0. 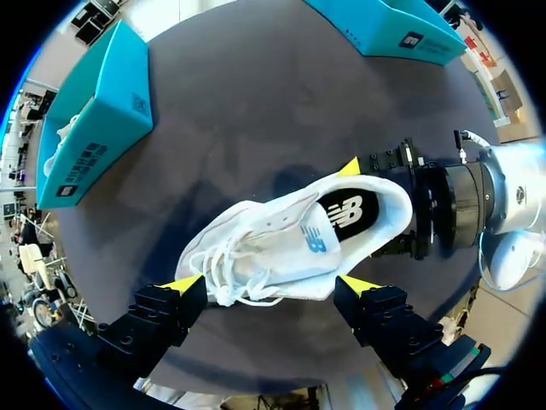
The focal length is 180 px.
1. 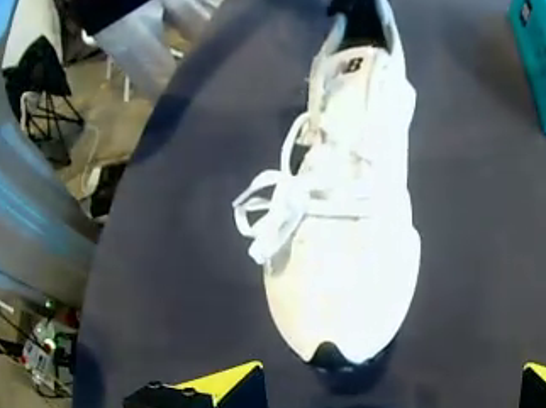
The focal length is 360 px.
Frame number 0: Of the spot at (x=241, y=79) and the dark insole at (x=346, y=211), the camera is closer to the dark insole at (x=346, y=211).
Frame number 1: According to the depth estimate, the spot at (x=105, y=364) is 40.7 cm from the camera.
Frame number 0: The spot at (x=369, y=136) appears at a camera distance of 22.9 cm.
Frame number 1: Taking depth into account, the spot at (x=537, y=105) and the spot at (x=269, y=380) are 54.2 cm apart.
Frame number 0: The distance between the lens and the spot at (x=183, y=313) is 7.5 cm.
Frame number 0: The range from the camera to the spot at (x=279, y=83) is 22.9 cm.
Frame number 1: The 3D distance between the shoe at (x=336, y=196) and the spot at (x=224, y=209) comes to 28.0 cm.
